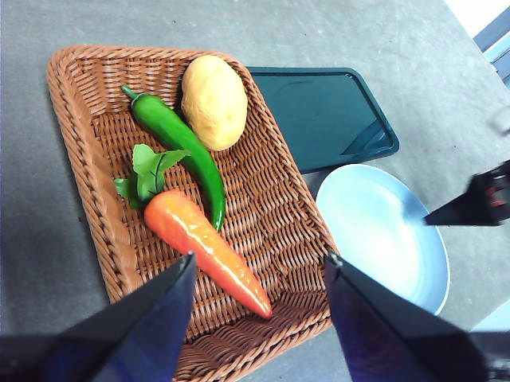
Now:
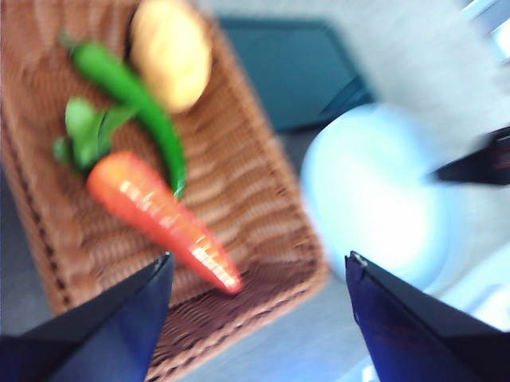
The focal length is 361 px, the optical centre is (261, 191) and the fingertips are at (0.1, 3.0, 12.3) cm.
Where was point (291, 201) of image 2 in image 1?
[320, 233]
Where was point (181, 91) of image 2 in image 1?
[223, 134]
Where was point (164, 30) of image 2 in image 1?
[212, 81]
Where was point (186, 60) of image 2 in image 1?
[229, 107]
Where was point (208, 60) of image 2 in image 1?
[246, 107]
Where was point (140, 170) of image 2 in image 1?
[188, 205]
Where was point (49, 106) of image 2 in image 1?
[113, 147]
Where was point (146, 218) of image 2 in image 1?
[192, 245]
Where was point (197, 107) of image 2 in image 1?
[236, 148]
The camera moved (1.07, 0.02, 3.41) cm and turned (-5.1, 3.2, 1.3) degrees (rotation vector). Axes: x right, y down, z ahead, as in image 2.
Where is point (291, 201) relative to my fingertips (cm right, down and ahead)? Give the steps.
In image 1: (320, 233)
Lens distortion: small
Corrected for the turn = (320, 233) rotated by (5.1, -3.2, -1.3) degrees = (300, 199)
Parallax in x = 300 − 291 = 9 px, too small to triangulate
Depth ≈ 30.7 cm
Right of the camera = (x − centre x) × depth ÷ focal length = (291 − 261) × 30.7 ÷ 361 = 2.6 cm
Down from the camera = (y − centre y) × depth ÷ focal length = (201 − 191) × 30.7 ÷ 361 = 0.9 cm
From the fingertips = (right, down, depth) − fingertips = (2.6, 0.9, 30.7) − (0.1, 3.0, 12.3) = (2.5, -2.1, 18.4) cm
Would closing now pinch that exact spot? no
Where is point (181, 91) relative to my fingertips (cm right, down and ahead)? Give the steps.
In image 1: (223, 134)
Lens distortion: small
Corrected for the turn = (223, 134) rotated by (5.1, -3.2, -1.3) degrees = (200, 101)
Parallax in x = 200 − 181 = 19 px
Pixels from centre = 200 − 261 = -61 px
Depth = (focal length × move right − pixels from centre × move ahead) ÷ parallax = (361 × 1.07 − (-61) × 3.41) ÷ 19 = (386.27 − (-208.01)) ÷ 19 = 594.28 ÷ 19 = 31.3 cm
Right of the camera = (x − centre x) × depth ÷ focal length = (181 − 261) × 31.3 ÷ 361 = -6.9 cm
Down from the camera = (y − centre y) × depth ÷ focal length = (91 − 191) × 31.3 ÷ 361 = -8.7 cm
From the fingertips = (right, down, depth) − fingertips = (-6.9, -8.7, 31.3) − (0.1, 3.0, 12.3) = (-7.0, -11.7, 19.0) cm
Would closing now pinch that exact spot? no
